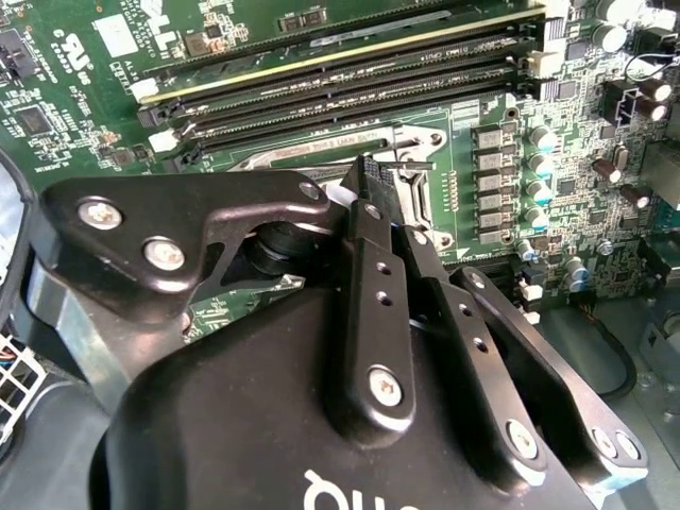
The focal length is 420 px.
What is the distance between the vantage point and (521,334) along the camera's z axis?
109 millimetres

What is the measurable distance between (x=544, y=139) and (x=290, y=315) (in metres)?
0.15

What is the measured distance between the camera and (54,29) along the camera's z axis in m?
0.16

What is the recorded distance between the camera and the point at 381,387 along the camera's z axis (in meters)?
0.07

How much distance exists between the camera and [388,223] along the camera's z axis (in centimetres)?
12.9

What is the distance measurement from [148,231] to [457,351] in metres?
0.07

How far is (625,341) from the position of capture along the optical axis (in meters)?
0.22

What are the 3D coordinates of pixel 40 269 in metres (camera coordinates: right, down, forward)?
(-0.052, 0.003, 0.073)

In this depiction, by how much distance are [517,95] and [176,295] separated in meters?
0.15

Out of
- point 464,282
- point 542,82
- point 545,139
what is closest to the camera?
point 464,282

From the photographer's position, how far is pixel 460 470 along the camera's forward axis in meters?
0.07

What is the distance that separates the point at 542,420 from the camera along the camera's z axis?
9.9 centimetres

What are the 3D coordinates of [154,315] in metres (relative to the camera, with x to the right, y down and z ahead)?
(-0.032, 0.011, 0.074)

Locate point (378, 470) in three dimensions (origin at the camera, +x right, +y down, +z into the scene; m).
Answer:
(0.006, 0.033, 0.063)

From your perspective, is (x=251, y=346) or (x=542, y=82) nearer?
(x=251, y=346)

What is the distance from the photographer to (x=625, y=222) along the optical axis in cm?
20.9

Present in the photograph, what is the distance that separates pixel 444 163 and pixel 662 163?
91mm

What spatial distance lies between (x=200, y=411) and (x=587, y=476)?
0.256 ft

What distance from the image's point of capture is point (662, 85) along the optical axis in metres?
0.16

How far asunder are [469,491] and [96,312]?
0.07 metres

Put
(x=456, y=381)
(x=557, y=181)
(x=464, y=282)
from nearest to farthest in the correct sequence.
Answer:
1. (x=456, y=381)
2. (x=464, y=282)
3. (x=557, y=181)

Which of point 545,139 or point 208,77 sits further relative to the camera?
point 545,139

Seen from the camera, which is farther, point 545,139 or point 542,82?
point 545,139
